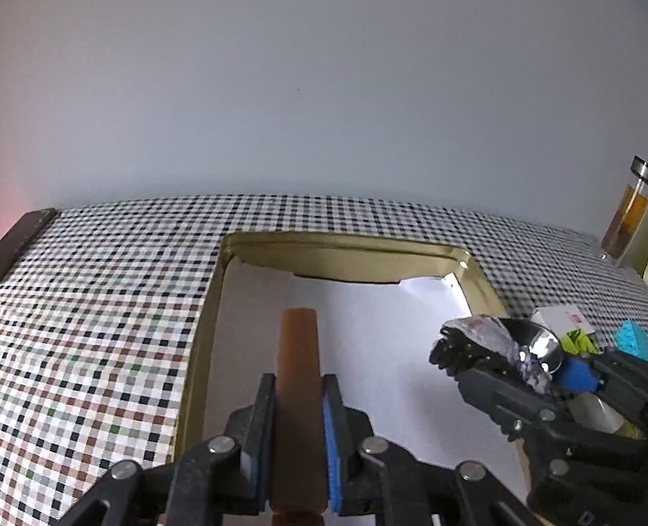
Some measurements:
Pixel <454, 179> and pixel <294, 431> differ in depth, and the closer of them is pixel <294, 431>.
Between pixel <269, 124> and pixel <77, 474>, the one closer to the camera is pixel <77, 474>.
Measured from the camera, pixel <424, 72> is 32.8 cm away.
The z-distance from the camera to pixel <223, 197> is 38.0 cm.
